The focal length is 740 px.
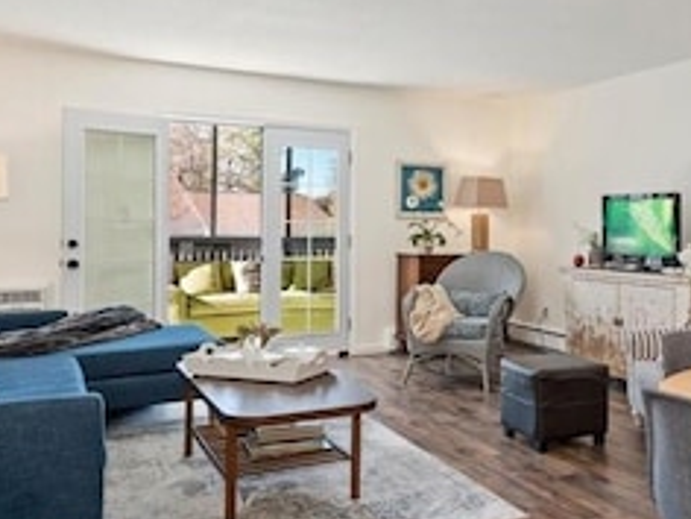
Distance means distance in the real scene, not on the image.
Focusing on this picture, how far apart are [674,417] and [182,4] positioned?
393cm

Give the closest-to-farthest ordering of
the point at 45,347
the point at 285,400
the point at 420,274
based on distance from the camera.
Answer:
the point at 285,400 → the point at 45,347 → the point at 420,274

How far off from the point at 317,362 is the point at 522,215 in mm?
4133

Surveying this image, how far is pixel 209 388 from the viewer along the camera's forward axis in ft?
11.8

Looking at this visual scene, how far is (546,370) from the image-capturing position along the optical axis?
386cm

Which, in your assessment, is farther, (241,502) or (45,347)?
(45,347)

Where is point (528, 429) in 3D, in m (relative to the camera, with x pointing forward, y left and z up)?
(3.91, -1.00, -0.91)

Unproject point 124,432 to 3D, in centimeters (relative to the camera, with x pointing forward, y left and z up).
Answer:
(466, 112, -95)

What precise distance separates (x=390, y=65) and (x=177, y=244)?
2930mm

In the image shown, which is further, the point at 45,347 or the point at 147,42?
the point at 147,42

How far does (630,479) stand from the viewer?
3.36m

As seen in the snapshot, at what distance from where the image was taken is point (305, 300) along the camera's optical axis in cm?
701

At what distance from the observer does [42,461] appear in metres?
2.69

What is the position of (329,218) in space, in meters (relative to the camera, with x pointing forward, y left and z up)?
(7.05, 0.05, 0.38)

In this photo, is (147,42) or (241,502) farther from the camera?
(147,42)

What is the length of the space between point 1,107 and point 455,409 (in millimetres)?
3840

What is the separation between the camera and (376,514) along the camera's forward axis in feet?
10.4

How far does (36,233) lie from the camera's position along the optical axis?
6129 millimetres

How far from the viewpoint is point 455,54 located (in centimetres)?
533

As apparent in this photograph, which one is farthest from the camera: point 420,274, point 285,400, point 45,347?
point 420,274

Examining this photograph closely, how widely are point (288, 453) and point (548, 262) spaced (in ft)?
13.4

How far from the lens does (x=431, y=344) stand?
543cm

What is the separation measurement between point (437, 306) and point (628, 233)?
5.21ft
